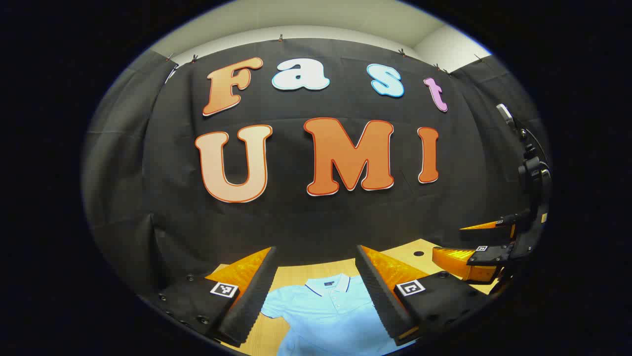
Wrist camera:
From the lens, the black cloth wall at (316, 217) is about 604 millimeters away.
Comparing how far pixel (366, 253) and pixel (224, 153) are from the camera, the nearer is pixel (366, 253).
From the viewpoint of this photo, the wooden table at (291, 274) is 582 millimeters away.
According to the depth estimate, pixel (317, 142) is 566 millimeters from the camera.
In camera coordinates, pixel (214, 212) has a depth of 566 millimeters.
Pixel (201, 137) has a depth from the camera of 531 millimeters.
